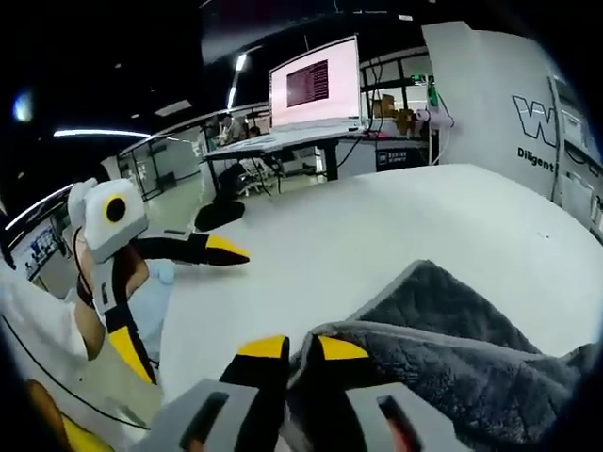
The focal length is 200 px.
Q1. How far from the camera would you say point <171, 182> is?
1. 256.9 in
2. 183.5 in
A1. 2.

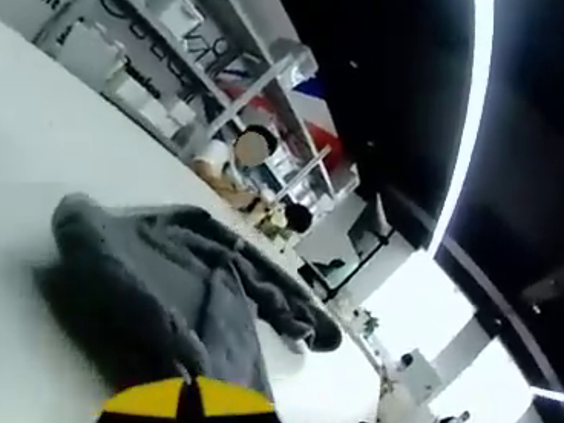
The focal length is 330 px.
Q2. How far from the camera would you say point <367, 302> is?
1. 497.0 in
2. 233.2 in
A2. 2.

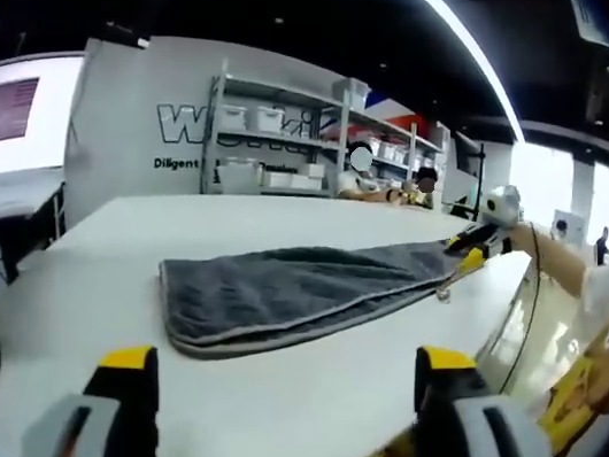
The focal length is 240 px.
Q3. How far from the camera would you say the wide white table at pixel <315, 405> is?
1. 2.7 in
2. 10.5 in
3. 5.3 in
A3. 3.

